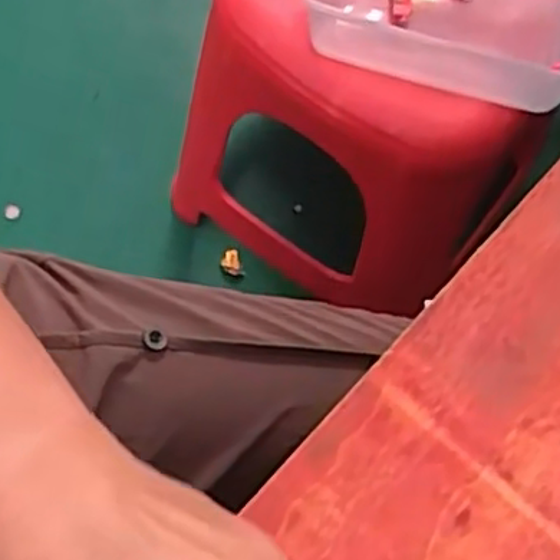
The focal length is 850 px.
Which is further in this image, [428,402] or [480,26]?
[480,26]

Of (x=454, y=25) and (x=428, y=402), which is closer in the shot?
(x=428, y=402)

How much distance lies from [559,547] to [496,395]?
56 mm

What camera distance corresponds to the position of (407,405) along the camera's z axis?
0.302 meters

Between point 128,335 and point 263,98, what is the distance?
38.3 cm

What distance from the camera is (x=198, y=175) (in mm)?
939

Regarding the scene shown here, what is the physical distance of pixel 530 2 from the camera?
2.380 ft

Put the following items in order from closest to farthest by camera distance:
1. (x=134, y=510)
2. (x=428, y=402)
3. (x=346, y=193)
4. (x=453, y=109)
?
(x=134, y=510) → (x=428, y=402) → (x=453, y=109) → (x=346, y=193)

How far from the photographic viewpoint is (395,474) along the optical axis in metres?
0.293

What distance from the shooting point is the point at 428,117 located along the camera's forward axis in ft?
2.332

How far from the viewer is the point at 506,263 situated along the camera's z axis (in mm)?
323

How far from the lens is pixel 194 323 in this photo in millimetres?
455

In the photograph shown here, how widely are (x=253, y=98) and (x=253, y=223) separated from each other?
19.5 cm

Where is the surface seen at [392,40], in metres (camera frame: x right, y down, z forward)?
(0.085, -0.180, 0.661)

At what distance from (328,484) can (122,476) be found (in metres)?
0.082

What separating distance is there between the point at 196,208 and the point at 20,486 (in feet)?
2.556

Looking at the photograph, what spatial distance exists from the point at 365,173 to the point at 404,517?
51.0 cm

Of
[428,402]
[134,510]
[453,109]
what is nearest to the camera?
[134,510]

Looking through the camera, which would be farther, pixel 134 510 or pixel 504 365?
pixel 504 365

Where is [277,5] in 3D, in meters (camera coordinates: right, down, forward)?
(-0.002, -0.229, 0.729)

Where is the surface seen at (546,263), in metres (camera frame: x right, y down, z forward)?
(0.100, -0.006, 0.324)

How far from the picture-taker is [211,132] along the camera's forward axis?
0.861 meters

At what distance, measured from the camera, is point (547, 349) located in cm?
31.2
